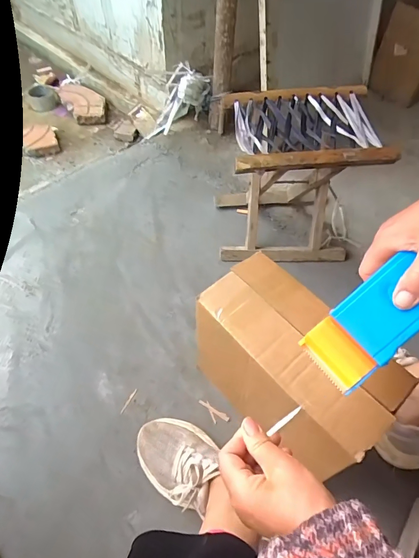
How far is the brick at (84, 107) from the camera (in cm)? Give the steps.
Endpoints: (61, 102), (106, 102)
True size: about 14.8 cm
Apparent size = 106 - 61 = 45 px
Focal length: about 360 px
Distance = focal length * true size / apparent size = 360 * 14.8 / 45 = 118.4 cm
